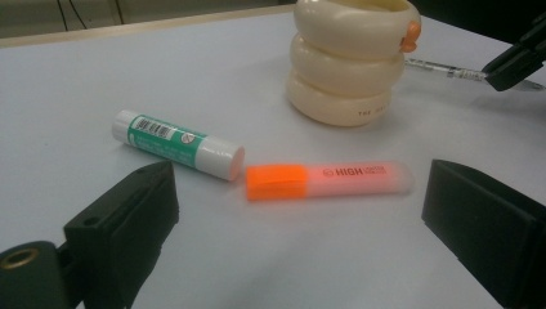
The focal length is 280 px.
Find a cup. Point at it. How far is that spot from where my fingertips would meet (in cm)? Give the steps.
Where the fingertips would meet: pixel (298, 170), depth ~ 11.2 cm
Cup: pixel (350, 58), depth ~ 21.1 cm
Forward = object depth - fingertip depth = 21.1 - 11.2 = 9.9 cm
Right of the fingertips ~ 4.9 cm
Down from the fingertips ~ -7.9 cm
Straight-line distance = sqrt(forward**2 + right**2 + down**2) = sqrt(9.9**2 + 4.9**2 + (-7.9)**2) = 13.6 cm
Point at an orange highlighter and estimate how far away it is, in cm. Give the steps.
Position in the image: (329, 179)
Opposite edges: (245, 182), (408, 180)
Size in pixels = sqrt((408 - 245)**2 + (182 - 180)**2) = 163 px
Physical size ~ 11.5 cm
Distance = focal length * physical size / size in pixels = 280 * 11.5 / 163 = 19.8 cm
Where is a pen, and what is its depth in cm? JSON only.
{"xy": [444, 71], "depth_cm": 29.4}
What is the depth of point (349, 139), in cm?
24.3
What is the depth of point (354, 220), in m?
0.181
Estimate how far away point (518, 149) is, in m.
0.255
